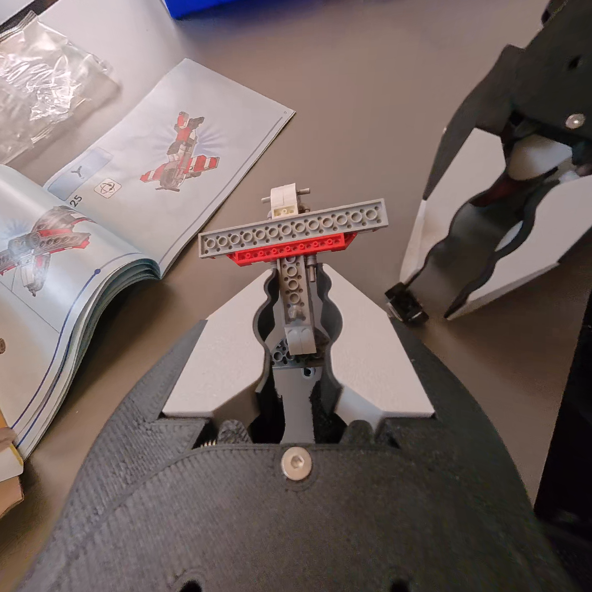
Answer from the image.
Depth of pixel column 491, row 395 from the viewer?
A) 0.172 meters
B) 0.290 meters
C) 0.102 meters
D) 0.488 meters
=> A
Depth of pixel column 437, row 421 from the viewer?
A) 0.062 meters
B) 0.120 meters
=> A
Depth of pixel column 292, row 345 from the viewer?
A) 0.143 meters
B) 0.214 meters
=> A
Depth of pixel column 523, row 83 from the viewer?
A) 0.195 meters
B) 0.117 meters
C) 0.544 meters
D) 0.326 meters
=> B
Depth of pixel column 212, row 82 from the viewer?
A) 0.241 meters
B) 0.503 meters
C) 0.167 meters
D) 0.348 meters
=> A
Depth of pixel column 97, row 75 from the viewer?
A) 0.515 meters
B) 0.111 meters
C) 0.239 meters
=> C
